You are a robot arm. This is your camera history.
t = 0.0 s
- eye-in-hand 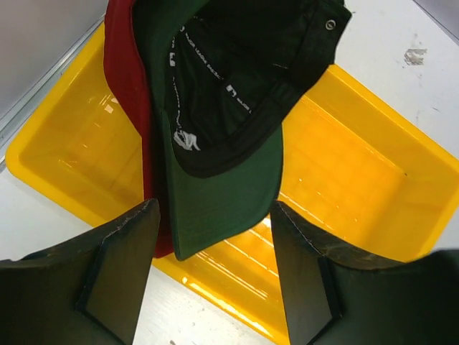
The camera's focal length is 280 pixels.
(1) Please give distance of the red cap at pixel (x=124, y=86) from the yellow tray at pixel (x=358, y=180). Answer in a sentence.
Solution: The yellow tray at pixel (x=358, y=180) lies at a distance from the red cap at pixel (x=124, y=86) of about 0.271 m.
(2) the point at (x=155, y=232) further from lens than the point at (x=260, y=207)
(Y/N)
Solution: N
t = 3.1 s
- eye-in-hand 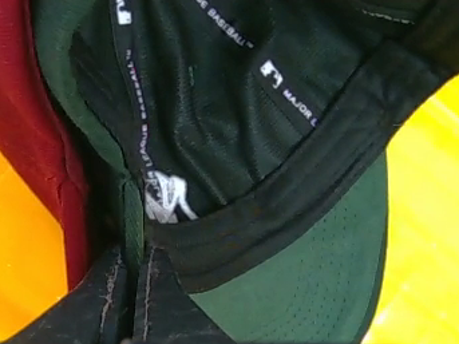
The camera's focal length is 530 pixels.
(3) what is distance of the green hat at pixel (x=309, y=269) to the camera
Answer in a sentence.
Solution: The camera sees the green hat at pixel (x=309, y=269) at a depth of 0.253 m.
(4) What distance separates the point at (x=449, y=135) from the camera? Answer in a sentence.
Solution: Along the camera's viewing axis, the point at (x=449, y=135) is 0.277 m out.
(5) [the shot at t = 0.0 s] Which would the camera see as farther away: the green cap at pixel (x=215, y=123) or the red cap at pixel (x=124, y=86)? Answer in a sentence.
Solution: Checking the green cap at pixel (x=215, y=123) against the red cap at pixel (x=124, y=86), the farther from the camera turns out to be the green cap.
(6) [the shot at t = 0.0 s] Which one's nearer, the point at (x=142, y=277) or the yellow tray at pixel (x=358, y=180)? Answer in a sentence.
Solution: Measured from the camera, the closer of the point at (x=142, y=277) and the yellow tray at pixel (x=358, y=180) is the point at (x=142, y=277).
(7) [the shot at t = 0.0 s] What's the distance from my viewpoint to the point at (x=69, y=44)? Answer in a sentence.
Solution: The camera is separated from the point at (x=69, y=44) by 0.321 m.
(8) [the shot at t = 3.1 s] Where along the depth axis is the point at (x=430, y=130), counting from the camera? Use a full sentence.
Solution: The distance from the camera to the point at (x=430, y=130) comes out to 0.274 m.
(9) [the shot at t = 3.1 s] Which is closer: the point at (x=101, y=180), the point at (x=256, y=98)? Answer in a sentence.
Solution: Of the point at (x=101, y=180) and the point at (x=256, y=98), the one in front from the camera's view is the point at (x=101, y=180).
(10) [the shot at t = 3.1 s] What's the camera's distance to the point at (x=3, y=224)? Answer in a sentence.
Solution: The distance from the camera to the point at (x=3, y=224) is 0.229 m.
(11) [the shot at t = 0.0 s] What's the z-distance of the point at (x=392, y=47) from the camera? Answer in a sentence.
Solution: The z-distance from the camera to the point at (x=392, y=47) is 0.339 m.
